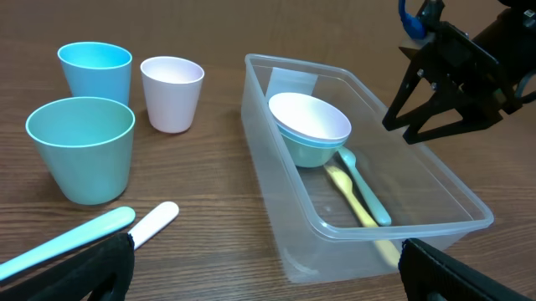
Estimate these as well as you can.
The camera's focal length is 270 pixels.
Q1. Which way should the gripper move sideways to line up with the container located at 328,251, left or right?
A1. right

Q2. Would you say the white cup sits to the right of the claw?
A2. no

Q3. The container located at 328,251 stays put; to reach it, must the white cup move farther from the camera or closer to it?
A3. closer

Q4. Up or down: where is the container located at 328,251 in the image relative to the white cup?
A4. down

